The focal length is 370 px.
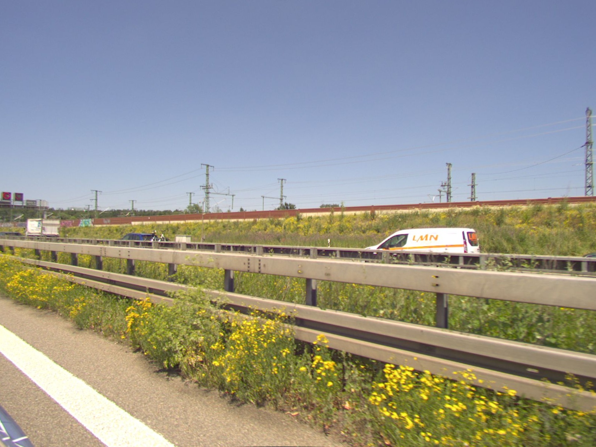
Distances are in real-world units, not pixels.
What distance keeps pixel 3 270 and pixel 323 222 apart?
3189 centimetres

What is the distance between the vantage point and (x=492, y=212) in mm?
29288

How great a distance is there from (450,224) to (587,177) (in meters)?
18.0

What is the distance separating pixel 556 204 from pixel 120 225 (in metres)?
74.6

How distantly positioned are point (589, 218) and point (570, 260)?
2584 centimetres

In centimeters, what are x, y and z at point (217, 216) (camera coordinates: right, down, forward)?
(-1217, -94, 5559)

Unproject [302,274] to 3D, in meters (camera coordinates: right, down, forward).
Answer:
(0.17, 1.91, 14.40)

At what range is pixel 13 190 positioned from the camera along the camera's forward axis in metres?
68.2

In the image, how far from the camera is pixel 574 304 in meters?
2.33

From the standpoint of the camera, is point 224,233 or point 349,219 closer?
point 349,219

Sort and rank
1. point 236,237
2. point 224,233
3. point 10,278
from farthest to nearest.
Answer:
1. point 224,233
2. point 236,237
3. point 10,278

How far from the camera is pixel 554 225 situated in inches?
1004

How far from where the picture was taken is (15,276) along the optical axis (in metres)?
8.11

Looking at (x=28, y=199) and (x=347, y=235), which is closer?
(x=347, y=235)

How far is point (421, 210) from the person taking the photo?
1381 inches

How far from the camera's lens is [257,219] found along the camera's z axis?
49.6m

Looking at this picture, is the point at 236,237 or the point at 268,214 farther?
the point at 268,214

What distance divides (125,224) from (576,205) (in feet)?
243

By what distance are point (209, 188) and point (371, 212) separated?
147ft

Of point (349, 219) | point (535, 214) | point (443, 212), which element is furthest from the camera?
point (349, 219)

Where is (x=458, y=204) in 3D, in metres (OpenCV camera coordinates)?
(13.97, -1.60, 33.03)

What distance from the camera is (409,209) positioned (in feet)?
118

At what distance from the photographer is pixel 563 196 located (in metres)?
26.5
